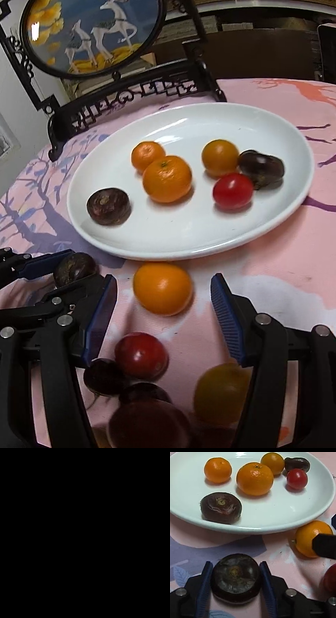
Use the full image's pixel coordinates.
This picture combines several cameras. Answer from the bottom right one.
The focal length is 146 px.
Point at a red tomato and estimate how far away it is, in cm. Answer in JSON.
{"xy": [297, 479], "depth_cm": 17.0}
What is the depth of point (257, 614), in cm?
10.3
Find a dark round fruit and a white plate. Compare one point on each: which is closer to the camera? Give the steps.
Dark round fruit: at (235, 579), depth ≈ 10.4 cm
White plate: at (178, 495), depth ≈ 17.6 cm
Compare the depths: 10.4 < 17.6
Closer: dark round fruit
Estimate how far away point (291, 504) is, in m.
0.170
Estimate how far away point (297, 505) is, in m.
0.168
